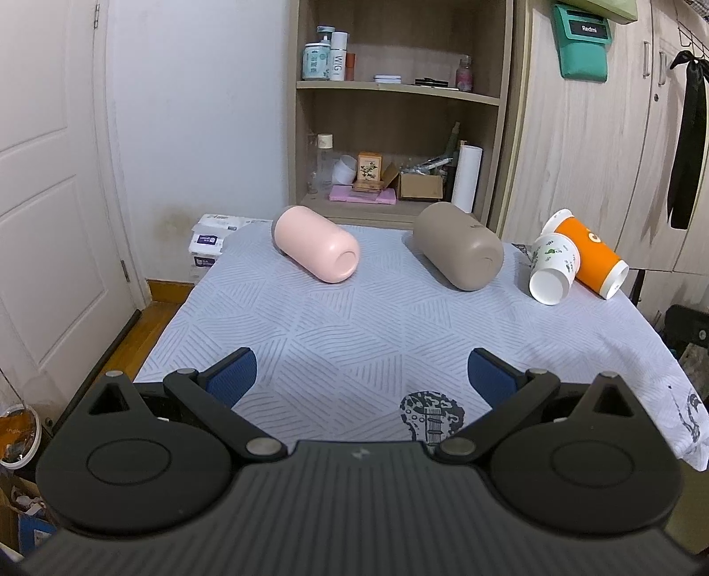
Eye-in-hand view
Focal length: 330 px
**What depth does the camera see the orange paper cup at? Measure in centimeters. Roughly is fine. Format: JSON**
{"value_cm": 38}

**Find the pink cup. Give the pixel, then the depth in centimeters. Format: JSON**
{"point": [317, 251], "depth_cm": 35}

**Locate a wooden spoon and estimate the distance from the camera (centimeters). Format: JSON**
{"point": null, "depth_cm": null}

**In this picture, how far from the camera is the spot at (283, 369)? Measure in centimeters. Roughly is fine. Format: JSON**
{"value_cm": 26}

